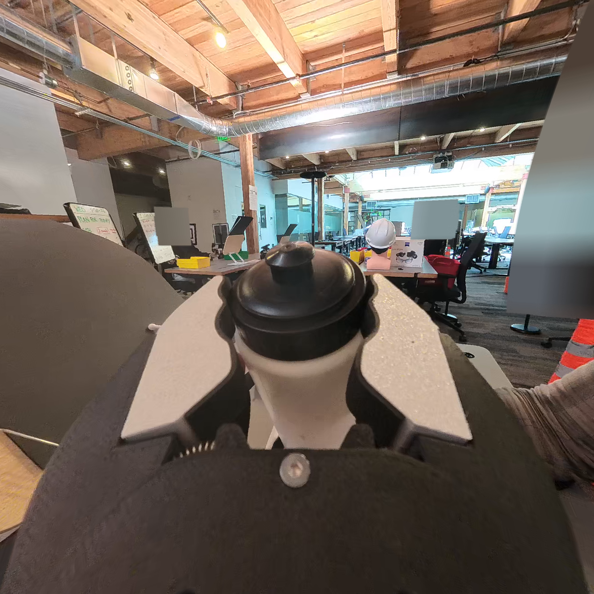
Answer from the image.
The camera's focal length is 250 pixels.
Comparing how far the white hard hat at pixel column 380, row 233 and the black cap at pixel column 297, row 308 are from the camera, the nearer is the black cap.
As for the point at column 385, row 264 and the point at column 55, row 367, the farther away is the point at column 385, row 264.
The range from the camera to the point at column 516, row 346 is 2.30 meters.
